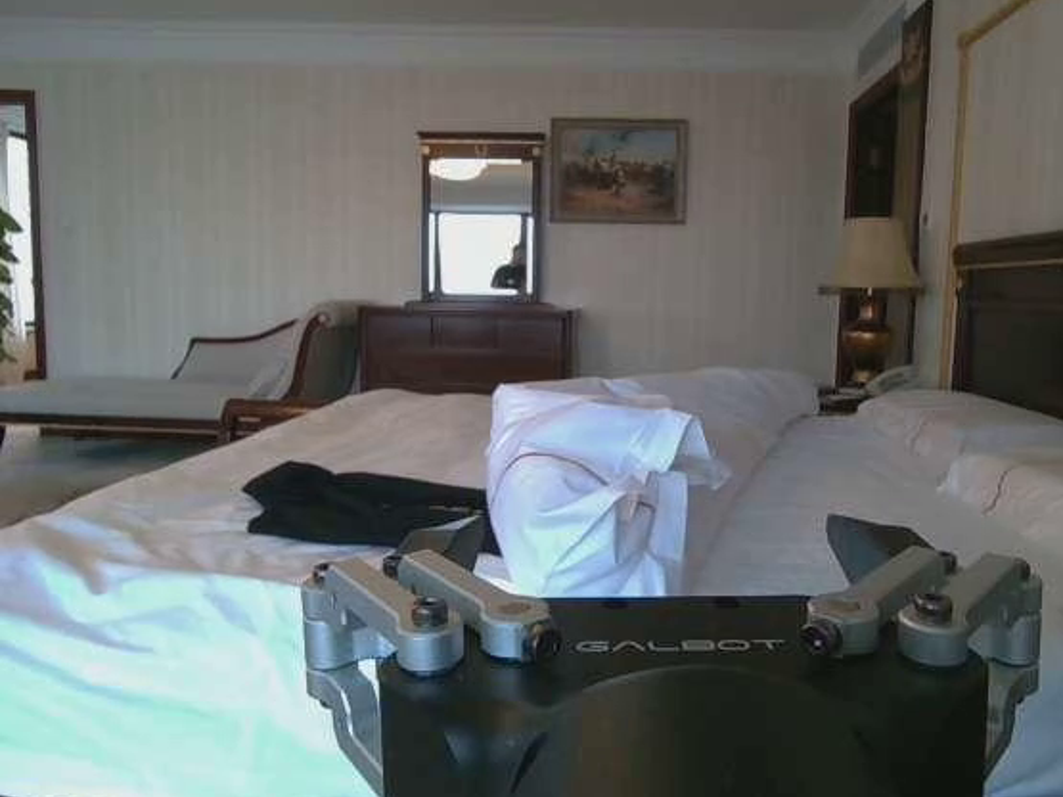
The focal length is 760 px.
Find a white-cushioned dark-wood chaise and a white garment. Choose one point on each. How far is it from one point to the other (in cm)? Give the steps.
White-cushioned dark-wood chaise: pixel (303, 359), depth: about 376.9 cm
White garment: pixel (623, 443), depth: about 99.5 cm
Gap in the image plane: about 158.2 cm
Depth gap = 376.9 - 99.5 = 277.4 cm
Total distance = sqrt(gap in the image plane^2 + depth gap^2) = sqrt(158.2^2 + 277.4^2) = 319.3 cm
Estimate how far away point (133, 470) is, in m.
3.71
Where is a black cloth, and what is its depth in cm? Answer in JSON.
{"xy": [313, 502], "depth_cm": 120.6}
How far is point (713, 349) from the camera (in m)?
4.44
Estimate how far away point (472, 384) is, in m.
4.01
